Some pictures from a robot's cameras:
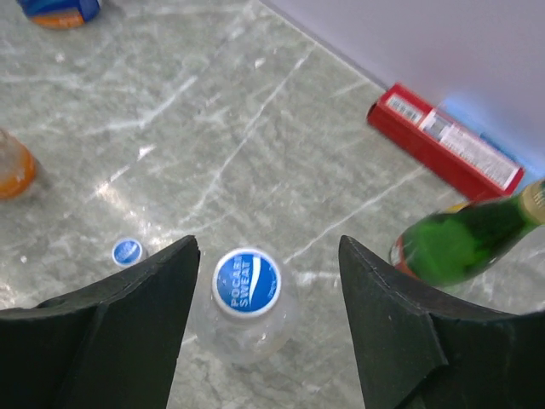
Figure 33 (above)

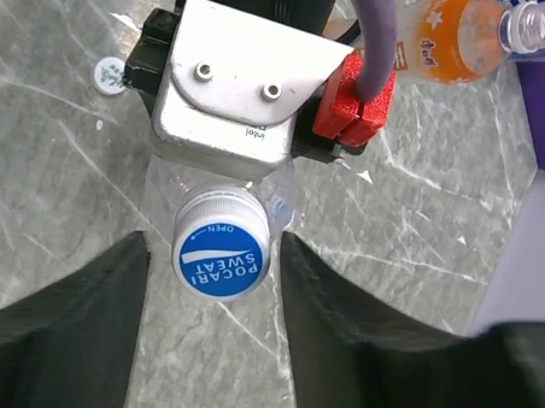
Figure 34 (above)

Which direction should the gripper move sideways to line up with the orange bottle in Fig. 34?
right
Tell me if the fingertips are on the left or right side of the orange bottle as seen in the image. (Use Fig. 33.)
right
